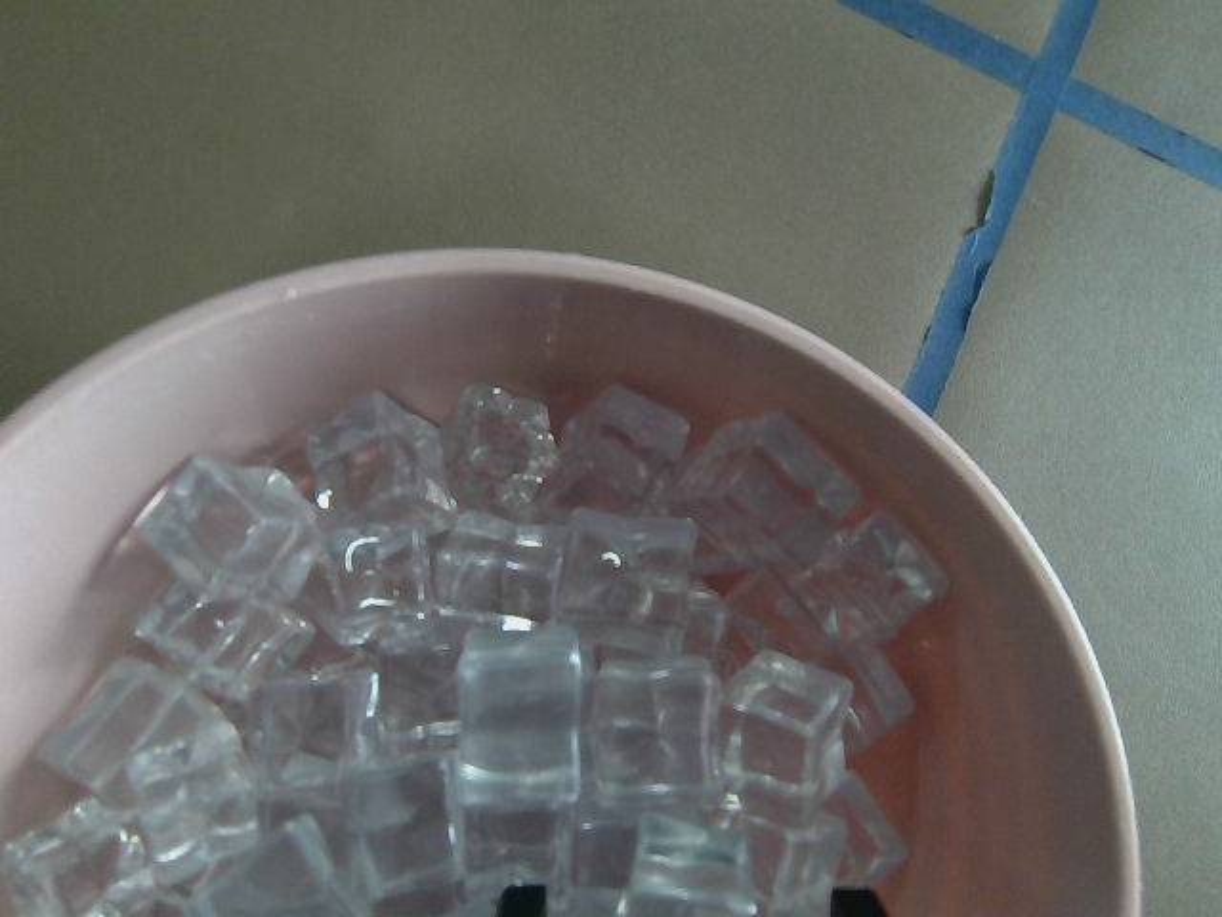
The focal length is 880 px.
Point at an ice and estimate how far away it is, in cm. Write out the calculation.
Position in the image: (499, 444)
Endpoints: (441, 433), (551, 471)
Size in pixels = √((551 - 441)² + (471 - 433)²) = 116 px
True size ≈ 2.4 cm
Depth = focal length · true size / size in pixels = 880 · 2.4 / 116 = 18.2 cm
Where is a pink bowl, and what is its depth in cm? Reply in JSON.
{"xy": [1003, 782], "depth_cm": 16.3}
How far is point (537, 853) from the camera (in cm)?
16.6
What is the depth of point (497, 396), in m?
0.181
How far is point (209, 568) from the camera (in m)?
0.167
